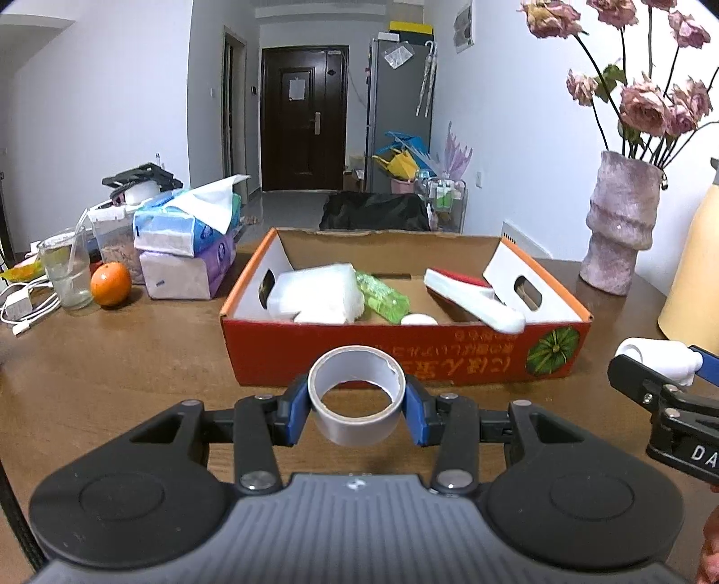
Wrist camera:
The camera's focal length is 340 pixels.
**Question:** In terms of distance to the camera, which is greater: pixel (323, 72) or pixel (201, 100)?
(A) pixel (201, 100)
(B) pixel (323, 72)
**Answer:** B

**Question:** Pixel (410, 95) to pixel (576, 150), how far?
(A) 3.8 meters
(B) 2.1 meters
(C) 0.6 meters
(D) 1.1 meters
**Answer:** B

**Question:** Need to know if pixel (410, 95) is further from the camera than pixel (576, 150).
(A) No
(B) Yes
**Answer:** B

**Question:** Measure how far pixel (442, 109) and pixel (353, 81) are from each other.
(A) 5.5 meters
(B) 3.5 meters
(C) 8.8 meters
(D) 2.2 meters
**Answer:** D

